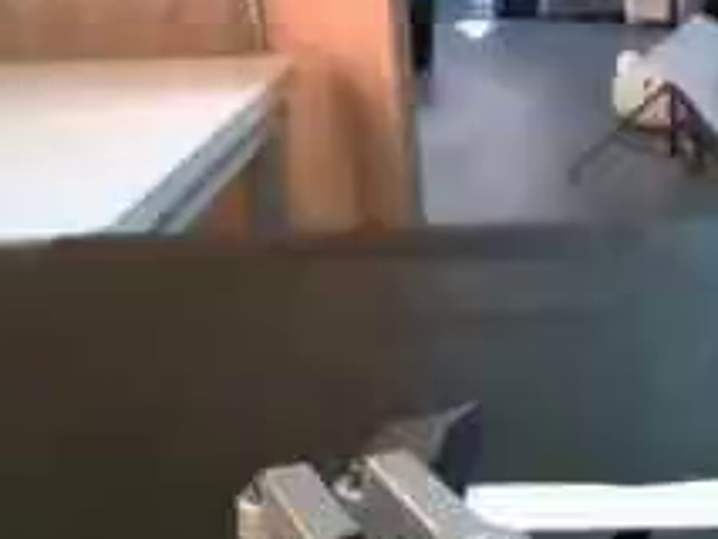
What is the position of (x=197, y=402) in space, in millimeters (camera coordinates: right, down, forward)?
(-60, 52, 476)

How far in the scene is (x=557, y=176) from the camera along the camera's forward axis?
3600mm

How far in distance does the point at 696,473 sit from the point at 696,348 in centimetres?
9.7

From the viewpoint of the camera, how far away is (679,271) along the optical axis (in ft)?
1.787

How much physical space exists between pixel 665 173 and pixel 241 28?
7.742 ft

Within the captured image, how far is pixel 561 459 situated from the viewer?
15.71 inches

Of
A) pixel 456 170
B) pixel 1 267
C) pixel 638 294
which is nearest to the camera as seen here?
pixel 638 294

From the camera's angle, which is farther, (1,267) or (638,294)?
(1,267)

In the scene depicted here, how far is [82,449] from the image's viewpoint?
44.9 centimetres

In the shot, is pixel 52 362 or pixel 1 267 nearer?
pixel 52 362

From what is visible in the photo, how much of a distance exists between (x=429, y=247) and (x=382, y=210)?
1.736 ft

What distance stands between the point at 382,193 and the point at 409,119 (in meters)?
0.088

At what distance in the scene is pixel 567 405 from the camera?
43.4cm

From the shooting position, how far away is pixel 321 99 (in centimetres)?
122.2

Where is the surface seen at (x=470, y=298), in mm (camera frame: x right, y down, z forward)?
(55, 14, 544)

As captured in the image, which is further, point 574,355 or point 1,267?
point 1,267

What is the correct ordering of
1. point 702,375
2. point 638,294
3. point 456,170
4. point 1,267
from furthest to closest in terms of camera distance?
point 456,170, point 1,267, point 638,294, point 702,375

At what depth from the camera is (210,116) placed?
966mm

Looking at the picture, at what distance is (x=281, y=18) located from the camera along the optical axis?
1350 mm

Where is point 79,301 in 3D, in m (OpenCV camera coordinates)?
(-0.129, 0.014, 0.589)

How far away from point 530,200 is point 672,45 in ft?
2.204

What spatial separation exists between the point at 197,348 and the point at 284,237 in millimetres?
135

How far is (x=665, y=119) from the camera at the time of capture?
367.0 cm
